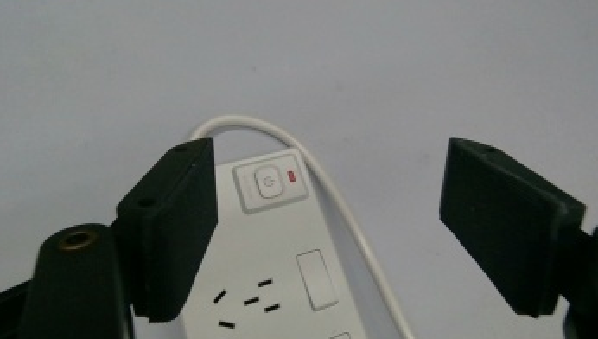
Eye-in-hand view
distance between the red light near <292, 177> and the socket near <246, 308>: 7.4cm
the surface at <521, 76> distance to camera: 31.1cm
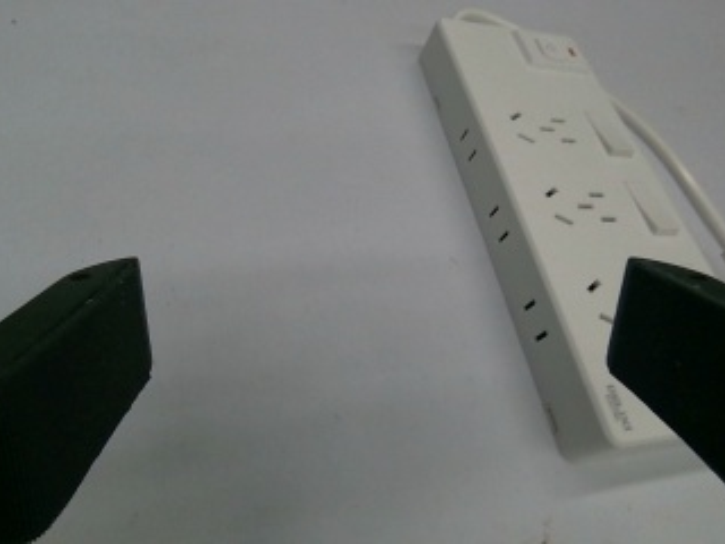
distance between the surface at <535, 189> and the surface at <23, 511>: 19.6cm
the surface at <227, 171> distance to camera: 19.6cm
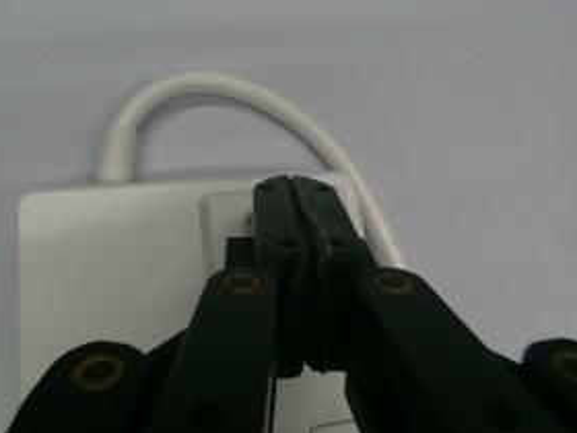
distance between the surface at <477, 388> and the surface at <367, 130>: 11.1cm
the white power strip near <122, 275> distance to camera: 10.1cm
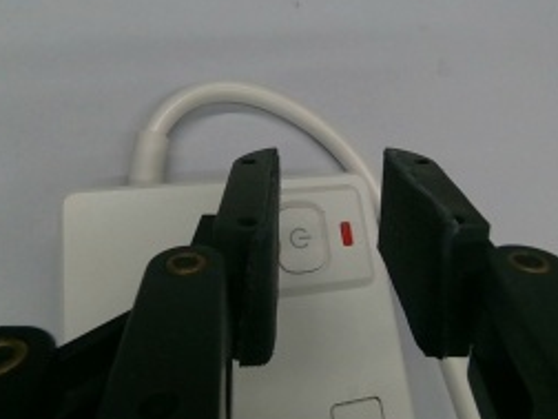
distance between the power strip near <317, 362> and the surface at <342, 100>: 9.5cm
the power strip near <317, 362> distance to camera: 12.5cm
